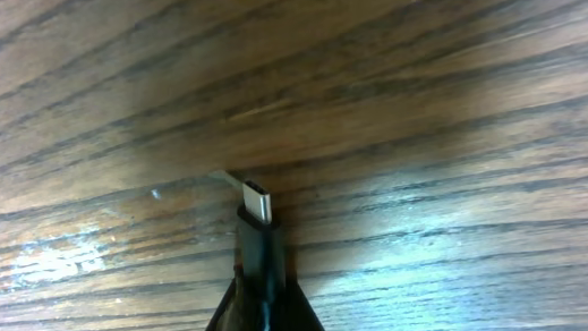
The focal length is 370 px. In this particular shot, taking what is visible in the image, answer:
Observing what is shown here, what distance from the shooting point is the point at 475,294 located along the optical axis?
0.300ft

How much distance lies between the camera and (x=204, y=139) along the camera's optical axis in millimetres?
78

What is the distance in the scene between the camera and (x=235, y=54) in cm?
6.8

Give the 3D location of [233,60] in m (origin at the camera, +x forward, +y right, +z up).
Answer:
(0.069, -0.011, 0.020)

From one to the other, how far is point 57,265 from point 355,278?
0.083 m

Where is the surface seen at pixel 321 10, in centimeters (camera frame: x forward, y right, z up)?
(6.4, 0.5, 2.7)

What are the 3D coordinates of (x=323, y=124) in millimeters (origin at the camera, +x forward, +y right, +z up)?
(74, 6, 8)

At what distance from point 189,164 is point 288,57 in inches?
1.28

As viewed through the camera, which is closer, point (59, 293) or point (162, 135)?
point (162, 135)

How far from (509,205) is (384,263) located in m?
0.030

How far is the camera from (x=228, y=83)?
71mm

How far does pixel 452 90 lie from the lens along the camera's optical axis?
6.8cm

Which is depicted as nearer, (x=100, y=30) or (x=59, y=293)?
(x=100, y=30)

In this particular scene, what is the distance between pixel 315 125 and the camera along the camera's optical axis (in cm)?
7.4

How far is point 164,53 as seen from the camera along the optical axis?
0.070 metres

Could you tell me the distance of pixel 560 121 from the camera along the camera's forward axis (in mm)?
69

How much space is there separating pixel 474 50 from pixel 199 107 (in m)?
0.052

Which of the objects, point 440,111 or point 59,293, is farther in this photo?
point 59,293

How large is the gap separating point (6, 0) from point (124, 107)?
0.029 m

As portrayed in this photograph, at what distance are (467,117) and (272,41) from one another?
3.9 centimetres

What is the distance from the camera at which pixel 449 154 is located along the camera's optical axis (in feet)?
0.244
